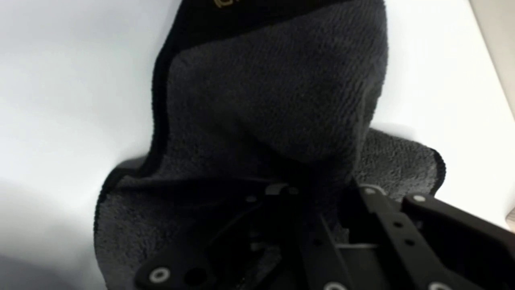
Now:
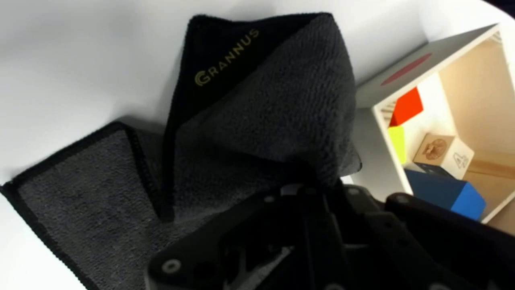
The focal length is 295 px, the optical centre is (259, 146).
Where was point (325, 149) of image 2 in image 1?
moved
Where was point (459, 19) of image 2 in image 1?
out of view
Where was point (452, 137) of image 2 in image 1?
out of view
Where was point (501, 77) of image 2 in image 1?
out of view
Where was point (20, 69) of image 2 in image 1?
out of view
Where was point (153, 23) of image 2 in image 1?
out of view
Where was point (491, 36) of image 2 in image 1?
out of view
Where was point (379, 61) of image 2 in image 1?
out of view
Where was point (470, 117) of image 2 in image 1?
out of view
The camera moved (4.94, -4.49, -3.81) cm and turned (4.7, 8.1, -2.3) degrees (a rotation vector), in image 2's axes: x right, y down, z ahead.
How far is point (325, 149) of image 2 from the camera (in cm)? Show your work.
Same point in image 1: it moved, so can't triangulate
Depth ≈ 12.7 cm
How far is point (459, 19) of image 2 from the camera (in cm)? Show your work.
Same point in image 1: out of view, so can't triangulate
Depth ≈ 28.7 cm
